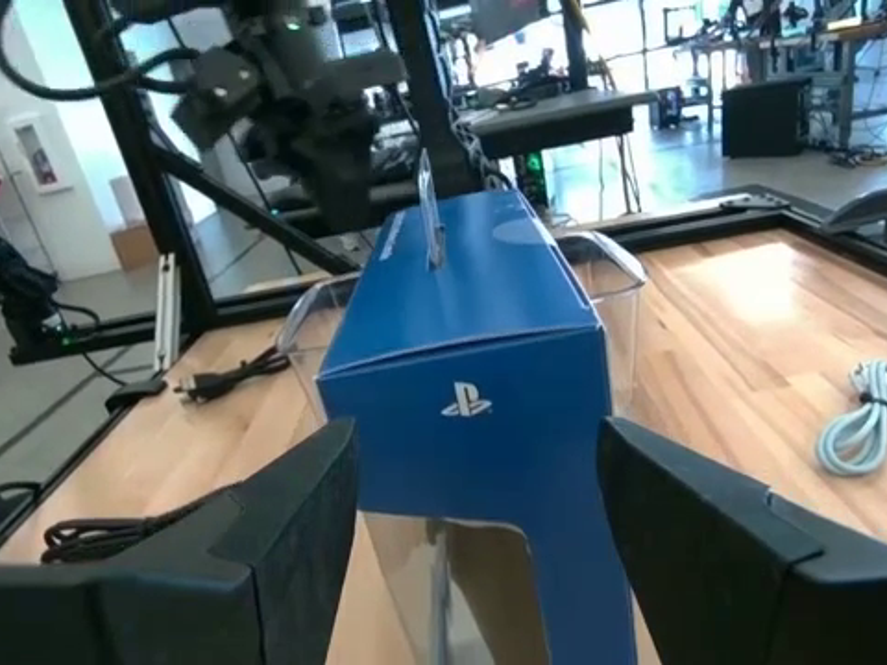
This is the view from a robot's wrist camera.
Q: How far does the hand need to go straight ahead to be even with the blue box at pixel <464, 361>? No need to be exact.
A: 0.02 m
